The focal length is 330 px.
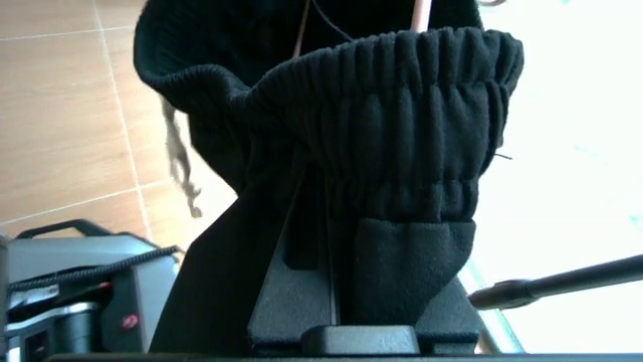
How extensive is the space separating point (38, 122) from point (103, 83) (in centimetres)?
26.1

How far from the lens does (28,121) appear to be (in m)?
1.138

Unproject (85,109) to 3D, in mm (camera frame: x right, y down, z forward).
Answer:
(-875, -268, 1206)

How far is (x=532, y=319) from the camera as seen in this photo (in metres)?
1.131

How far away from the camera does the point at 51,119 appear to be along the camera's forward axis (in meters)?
1.161

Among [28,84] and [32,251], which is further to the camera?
[28,84]

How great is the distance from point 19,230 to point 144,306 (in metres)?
0.560

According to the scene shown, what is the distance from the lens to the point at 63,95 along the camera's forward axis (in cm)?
121.0

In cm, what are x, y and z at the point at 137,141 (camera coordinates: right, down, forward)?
(-67.4, -14.6, 119.7)

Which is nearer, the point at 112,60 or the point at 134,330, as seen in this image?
the point at 134,330

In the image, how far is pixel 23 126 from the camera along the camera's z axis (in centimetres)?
112.5

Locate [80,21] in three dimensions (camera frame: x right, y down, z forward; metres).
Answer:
(-1.017, -0.678, 1.371)

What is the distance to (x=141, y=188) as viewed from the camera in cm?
112.7

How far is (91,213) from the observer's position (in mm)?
1055

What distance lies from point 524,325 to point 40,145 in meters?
1.814

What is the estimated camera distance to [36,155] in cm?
109.4

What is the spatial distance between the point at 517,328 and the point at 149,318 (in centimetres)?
120.2

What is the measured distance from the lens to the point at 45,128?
114.2cm

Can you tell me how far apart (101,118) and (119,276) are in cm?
69.9

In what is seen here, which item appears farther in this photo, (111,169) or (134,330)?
(111,169)

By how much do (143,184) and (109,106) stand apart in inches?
14.44
